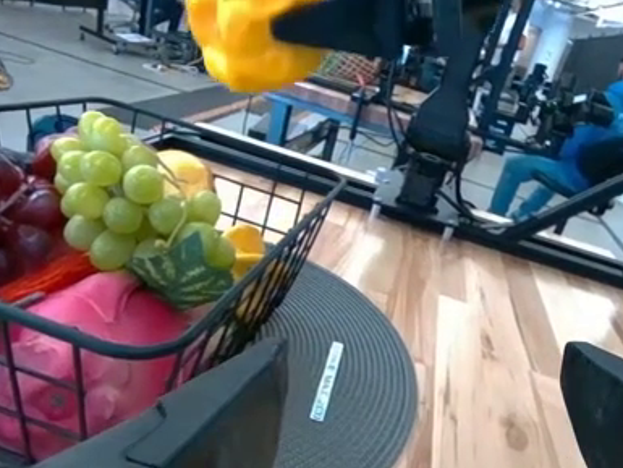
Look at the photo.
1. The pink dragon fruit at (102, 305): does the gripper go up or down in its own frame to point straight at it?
Down.
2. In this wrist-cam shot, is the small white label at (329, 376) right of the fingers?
No.
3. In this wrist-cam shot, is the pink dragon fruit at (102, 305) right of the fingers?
No.
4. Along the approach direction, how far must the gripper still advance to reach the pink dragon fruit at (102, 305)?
12.8cm.
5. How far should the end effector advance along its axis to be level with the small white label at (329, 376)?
25.1cm.
